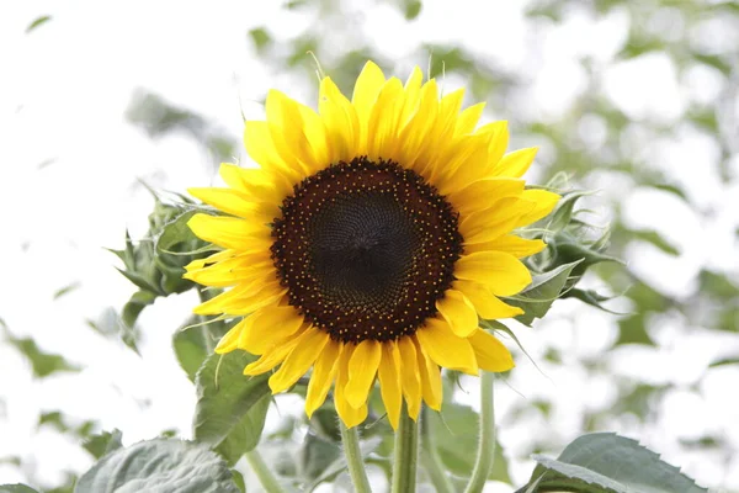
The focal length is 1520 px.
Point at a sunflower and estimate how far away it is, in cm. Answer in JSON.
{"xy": [370, 243], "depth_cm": 66.4}
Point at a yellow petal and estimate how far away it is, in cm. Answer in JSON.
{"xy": [237, 203], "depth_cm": 64.3}
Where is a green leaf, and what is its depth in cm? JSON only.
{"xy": [230, 404], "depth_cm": 66.7}
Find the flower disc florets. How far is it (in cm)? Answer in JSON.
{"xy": [366, 249], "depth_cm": 66.5}
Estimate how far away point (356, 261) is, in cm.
67.1
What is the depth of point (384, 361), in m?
0.649
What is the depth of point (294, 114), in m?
0.636
